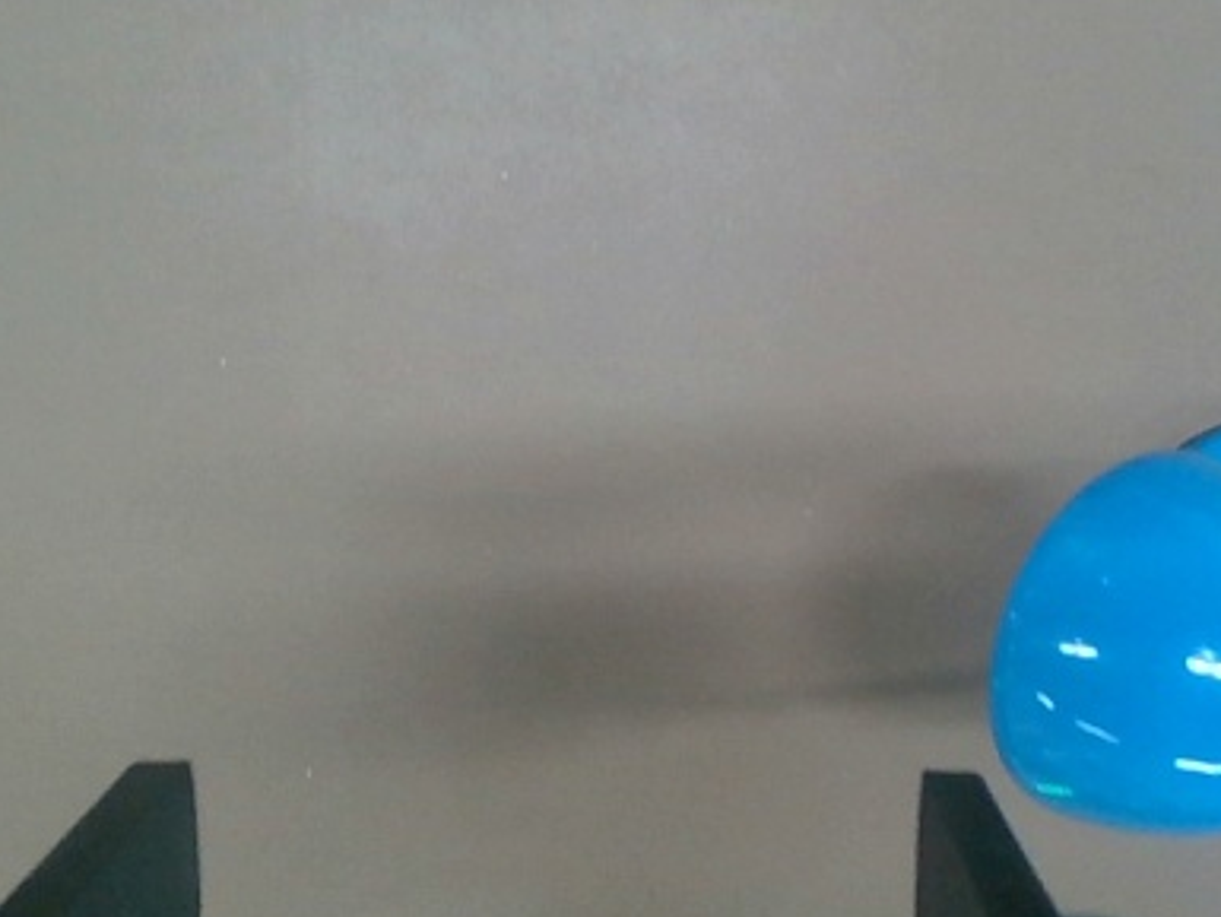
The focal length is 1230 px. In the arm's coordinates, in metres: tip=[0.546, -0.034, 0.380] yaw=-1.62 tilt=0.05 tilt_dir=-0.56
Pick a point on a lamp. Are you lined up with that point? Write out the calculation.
Lamp: pixel (1203, 671)
Spot straight below the gripper: (596, 426)
Gap right in the image ≈ 0.161 m
Gap up in the image ≈ -0.038 m
Image right, in the arm's axes = (cos(yaw), sin(yaw)) = (cos(-1.62), sin(-1.62)) = (-0.049, -0.999)
Image up, in the arm's axes = (-sin(yaw), cos(yaw)) = (0.999, -0.049)
Move = gap right × image right + gap up × image up = 0.161 × (-0.049, -0.999) + (-0.038) × (0.999, -0.049) = (-0.046, -0.159) m
Goal = tip + move = (0.546, -0.034) + (-0.046, -0.159) = (0.500, -0.193) m
Distance to move = √((-0.046)² + (-0.159)²) = 0.166 m
Lined up (within 0.02 m)? 0.166 ≥ 0.02, so no
